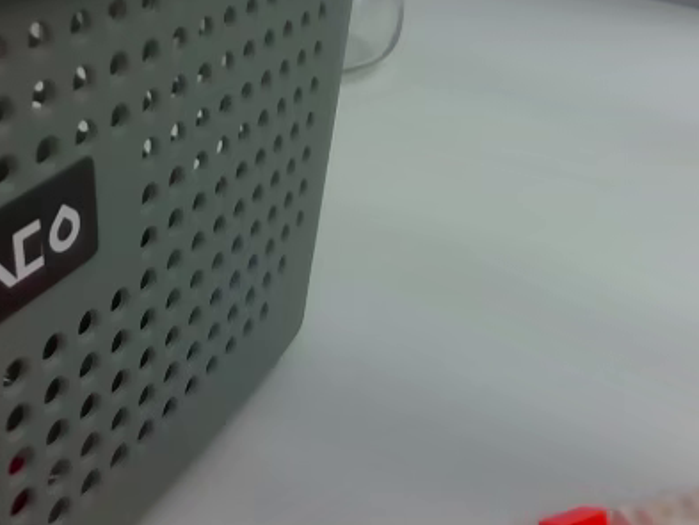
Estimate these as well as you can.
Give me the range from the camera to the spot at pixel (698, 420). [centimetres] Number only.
35

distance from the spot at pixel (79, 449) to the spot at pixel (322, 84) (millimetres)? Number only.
120

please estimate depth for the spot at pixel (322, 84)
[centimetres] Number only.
29

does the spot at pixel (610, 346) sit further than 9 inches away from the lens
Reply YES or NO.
YES.

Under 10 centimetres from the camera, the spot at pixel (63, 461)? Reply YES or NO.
NO.

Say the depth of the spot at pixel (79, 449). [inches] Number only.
9

